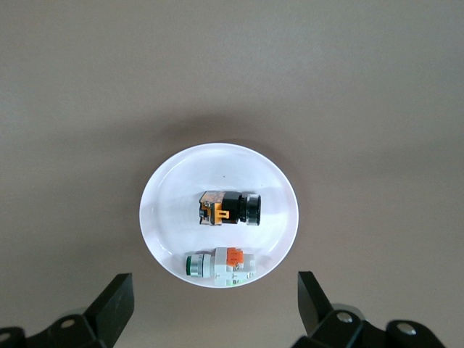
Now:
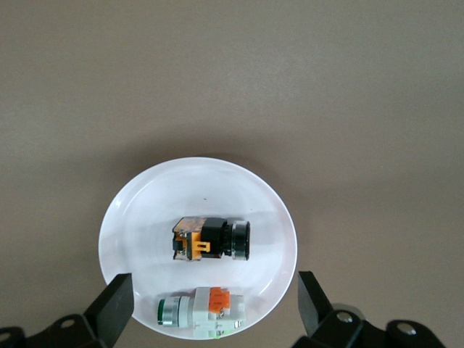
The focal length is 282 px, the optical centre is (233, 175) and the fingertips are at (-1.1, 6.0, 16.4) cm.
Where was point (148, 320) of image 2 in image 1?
[178, 272]
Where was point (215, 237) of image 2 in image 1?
[233, 207]
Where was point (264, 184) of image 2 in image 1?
[273, 165]
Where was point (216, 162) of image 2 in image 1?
[232, 147]
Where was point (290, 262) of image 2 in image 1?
[292, 228]
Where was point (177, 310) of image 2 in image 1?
[201, 264]
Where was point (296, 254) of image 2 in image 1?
[298, 222]
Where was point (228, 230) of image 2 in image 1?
[243, 202]
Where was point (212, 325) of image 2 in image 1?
[229, 275]
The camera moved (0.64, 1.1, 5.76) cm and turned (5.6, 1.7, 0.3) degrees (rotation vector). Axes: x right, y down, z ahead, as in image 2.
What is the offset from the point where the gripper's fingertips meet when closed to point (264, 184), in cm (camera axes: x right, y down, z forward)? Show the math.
In image 1: (273, 165)
Lens distortion: small
Corrected for the turn = (273, 165) rotated by (-5.6, -1.7, -0.3) degrees = (265, 192)
Parallax in y = 192 - 184 = 8 px, too small to triangulate
Estimated depth: about 25.5 cm
Right of the camera = (x - centre x) * depth / focal length = (264 - 233) * 25.5 / 282 = 2.8 cm
Down from the camera = (y - centre y) * depth / focal length = (184 - 175) * 25.5 / 282 = 0.8 cm
Offset = (right, down, depth) - fingertips = (2.8, 0.8, 25.5) - (-1.1, 6.0, 16.4) = (3.9, -5.2, 9.1) cm
Is that point where the fingertips would close? no
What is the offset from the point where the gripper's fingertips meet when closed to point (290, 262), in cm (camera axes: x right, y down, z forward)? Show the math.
In image 1: (292, 228)
Lens distortion: small
Corrected for the turn = (292, 228) rotated by (-5.6, -1.7, -0.3) degrees = (285, 256)
Parallax in y = 256 - 262 = -6 px, too small to triangulate
Estimated depth: about 27.3 cm
Right of the camera = (x - centre x) * depth / focal length = (290 - 233) * 27.3 / 282 = 5.5 cm
Down from the camera = (y - centre y) * depth / focal length = (262 - 175) * 27.3 / 282 = 8.4 cm
Offset = (right, down, depth) - fingertips = (5.5, 8.4, 27.3) - (-1.1, 6.0, 16.4) = (6.6, 2.4, 10.9) cm
Is that point where the fingertips would close? no
